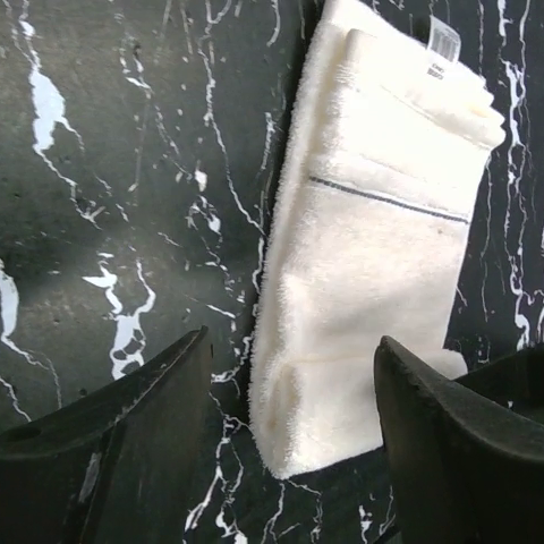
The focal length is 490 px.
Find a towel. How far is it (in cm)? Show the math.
Pixel: (396, 125)
Edges: (342, 459), (410, 37)
Apparent span = √((410 − 342)² + (459 − 37)²) = 427 px
Actual span ≈ 22.8 cm
Distance = focal length × actual span ÷ apparent span = 490 × 22.8 ÷ 427 = 26.2 cm
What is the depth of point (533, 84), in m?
0.374
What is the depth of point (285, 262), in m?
0.250
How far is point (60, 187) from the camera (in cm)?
19.0
